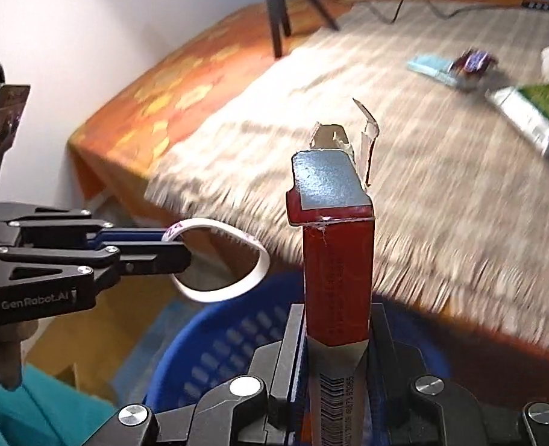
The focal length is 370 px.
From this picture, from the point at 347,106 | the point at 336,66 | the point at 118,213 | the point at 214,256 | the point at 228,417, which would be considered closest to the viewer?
the point at 228,417

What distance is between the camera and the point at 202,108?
1.697 feet

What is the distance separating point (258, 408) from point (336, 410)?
0.120 feet

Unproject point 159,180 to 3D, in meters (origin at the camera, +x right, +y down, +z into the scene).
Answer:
(-0.134, -0.048, 0.412)

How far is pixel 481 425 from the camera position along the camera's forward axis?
0.057 m

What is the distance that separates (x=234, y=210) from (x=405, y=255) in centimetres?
15.7

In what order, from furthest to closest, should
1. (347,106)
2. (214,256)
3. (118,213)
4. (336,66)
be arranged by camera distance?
1. (118,213)
2. (214,256)
3. (336,66)
4. (347,106)

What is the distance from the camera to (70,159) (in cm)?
79.0

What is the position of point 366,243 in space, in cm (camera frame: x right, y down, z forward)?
(2.1, 0.5, 8.1)

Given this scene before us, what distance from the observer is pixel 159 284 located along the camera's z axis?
77.2cm

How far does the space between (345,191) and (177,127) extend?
466 millimetres

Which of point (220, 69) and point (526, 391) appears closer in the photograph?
point (526, 391)

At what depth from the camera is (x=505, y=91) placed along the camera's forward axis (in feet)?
0.866

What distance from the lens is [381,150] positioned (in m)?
0.303

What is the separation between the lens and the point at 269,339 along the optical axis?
1.223 feet

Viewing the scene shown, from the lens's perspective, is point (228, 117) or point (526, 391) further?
point (228, 117)

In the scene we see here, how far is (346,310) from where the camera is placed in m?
0.089

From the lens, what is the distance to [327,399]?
0.101 m

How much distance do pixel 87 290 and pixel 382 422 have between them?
0.452 feet

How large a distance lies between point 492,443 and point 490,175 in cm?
23.3

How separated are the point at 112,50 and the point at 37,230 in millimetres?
766

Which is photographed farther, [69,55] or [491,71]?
[69,55]

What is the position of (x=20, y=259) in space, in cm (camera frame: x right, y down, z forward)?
(-12.6, 1.8, 15.0)
